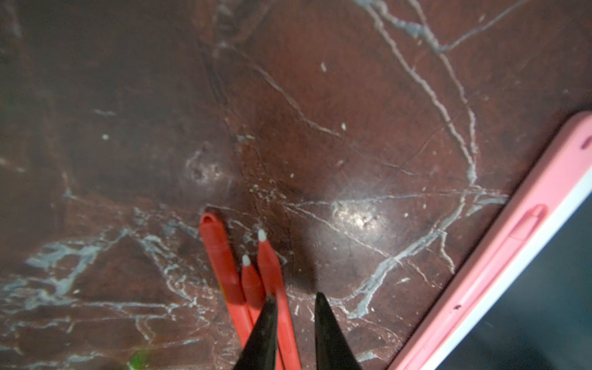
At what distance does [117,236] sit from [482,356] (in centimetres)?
20.6

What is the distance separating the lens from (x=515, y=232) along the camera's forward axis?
86 mm

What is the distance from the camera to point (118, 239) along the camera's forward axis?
0.082 meters

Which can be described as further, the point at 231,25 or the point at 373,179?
the point at 373,179

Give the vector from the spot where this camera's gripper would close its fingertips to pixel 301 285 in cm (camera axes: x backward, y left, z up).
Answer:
(-0.3, -0.3, 0.6)

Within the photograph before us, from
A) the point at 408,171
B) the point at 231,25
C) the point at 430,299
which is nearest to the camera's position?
the point at 231,25

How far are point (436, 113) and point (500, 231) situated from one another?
0.193 feet

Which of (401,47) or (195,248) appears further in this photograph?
(195,248)

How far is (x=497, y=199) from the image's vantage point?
8.5 centimetres

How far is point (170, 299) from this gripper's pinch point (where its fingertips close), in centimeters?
5.8

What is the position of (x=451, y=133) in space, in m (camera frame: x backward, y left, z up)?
(-0.072, -0.055, 0.017)

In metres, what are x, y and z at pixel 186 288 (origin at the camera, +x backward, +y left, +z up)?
(-0.094, 0.050, -0.045)

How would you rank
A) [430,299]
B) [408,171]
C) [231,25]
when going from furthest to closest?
[430,299] → [408,171] → [231,25]

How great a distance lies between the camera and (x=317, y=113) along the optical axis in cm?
6.7

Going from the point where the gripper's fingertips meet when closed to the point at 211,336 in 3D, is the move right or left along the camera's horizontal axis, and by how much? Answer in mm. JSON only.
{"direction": "left", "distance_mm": 44}

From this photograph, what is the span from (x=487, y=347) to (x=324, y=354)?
0.124 meters

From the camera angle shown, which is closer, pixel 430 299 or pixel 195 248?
pixel 195 248

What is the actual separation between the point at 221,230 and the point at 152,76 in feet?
0.170

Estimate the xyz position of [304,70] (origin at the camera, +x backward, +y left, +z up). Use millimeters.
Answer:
(-62, -3, 32)

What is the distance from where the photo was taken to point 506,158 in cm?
7.7

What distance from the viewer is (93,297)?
93 mm

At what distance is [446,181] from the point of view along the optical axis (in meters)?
0.080

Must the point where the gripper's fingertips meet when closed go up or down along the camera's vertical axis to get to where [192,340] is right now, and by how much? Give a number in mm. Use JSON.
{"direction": "down", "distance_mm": 27}

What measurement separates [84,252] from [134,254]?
0.062 ft

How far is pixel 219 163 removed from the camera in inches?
2.82

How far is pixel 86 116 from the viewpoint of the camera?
6.3cm
